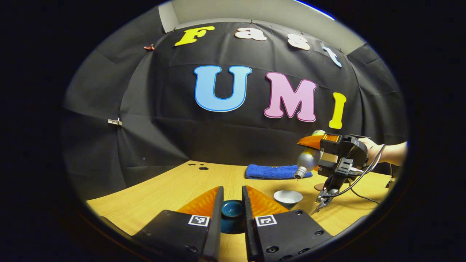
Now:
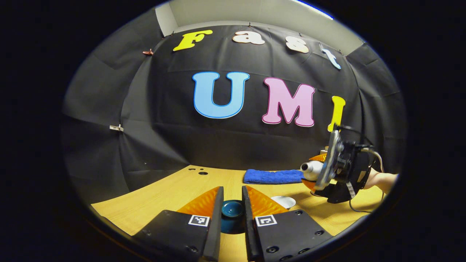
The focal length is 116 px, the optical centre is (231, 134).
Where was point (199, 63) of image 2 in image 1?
[201, 57]
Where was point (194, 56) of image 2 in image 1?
[196, 50]
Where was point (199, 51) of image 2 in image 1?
[201, 46]
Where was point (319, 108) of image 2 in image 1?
[320, 104]
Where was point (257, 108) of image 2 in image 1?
[260, 102]
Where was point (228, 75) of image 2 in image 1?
[230, 69]
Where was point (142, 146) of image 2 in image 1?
[141, 141]
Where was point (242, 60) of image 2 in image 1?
[244, 55]
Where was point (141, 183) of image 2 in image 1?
[139, 179]
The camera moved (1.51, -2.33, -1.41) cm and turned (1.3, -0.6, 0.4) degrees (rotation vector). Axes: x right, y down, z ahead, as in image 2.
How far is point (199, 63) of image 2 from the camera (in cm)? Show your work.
Same point in image 1: (201, 57)
Lens distortion: too large to triangulate
Depth by eye ≈ 60.7 cm
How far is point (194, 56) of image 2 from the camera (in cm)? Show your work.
Same point in image 1: (196, 50)
Lens distortion: too large to triangulate
Depth by eye ≈ 60.1 cm
